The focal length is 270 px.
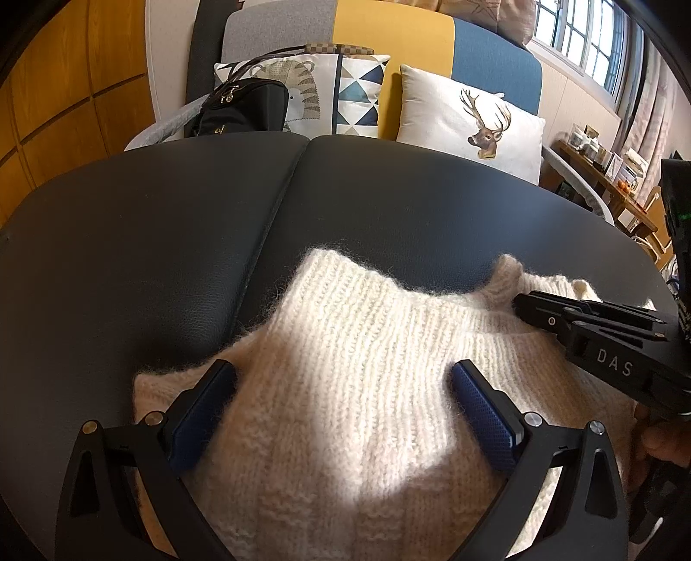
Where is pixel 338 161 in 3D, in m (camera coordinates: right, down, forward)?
(-0.002, -0.138, 0.265)

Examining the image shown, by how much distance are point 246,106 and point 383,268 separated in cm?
59.9

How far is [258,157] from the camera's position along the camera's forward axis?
0.865 feet

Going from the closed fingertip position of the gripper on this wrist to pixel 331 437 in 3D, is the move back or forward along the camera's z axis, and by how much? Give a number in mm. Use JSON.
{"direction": "back", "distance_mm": 42}

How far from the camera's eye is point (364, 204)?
215 mm

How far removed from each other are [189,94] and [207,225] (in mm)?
948

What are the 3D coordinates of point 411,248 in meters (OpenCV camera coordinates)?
(0.052, -0.029, 0.186)

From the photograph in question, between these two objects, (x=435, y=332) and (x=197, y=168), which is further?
(x=197, y=168)

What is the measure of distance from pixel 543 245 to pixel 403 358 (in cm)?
22.1

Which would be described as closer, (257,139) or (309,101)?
(257,139)

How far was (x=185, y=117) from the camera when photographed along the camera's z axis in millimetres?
514

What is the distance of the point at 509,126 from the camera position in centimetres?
56.0

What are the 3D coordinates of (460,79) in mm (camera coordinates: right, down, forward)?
(375, -658, 572)

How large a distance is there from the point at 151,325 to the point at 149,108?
139.9 cm

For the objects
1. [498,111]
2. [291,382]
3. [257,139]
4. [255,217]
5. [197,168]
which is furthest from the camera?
[498,111]

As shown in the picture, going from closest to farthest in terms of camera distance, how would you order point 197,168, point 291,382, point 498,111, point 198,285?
1. point 291,382
2. point 198,285
3. point 197,168
4. point 498,111

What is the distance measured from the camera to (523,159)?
60.5 centimetres

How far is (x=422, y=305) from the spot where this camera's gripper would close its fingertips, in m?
0.051

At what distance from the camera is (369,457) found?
8.6 cm

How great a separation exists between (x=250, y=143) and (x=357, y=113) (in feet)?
1.451

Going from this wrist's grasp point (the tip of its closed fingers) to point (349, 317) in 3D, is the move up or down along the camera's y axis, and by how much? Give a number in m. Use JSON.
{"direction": "up", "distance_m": 0.022}

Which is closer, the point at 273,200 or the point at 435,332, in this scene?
the point at 435,332

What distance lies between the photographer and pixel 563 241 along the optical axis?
22.8 cm

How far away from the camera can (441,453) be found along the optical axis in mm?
85

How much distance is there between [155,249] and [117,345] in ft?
0.271

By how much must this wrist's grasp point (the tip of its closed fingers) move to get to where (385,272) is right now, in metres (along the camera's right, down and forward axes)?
(0.029, -0.045, 0.038)

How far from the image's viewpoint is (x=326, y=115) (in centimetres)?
59.1
